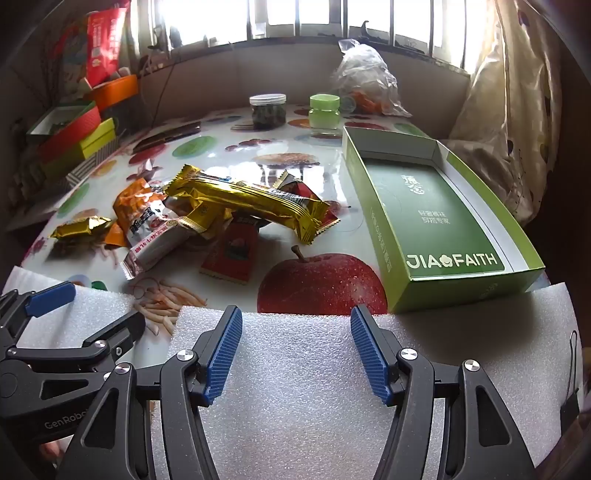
Q1. Estimate depth: the spot at pixel [379, 285]. Use centimeters.
A1. Around 14.5cm.

Q2. Estimate depth: the long gold bar @ [255, 199]. Use centimeters.
A2. Around 15.6cm.

Q3. Estimate depth: the shallow green cardboard box @ [436, 218]. Use centimeters.
A3. Around 18.7cm.

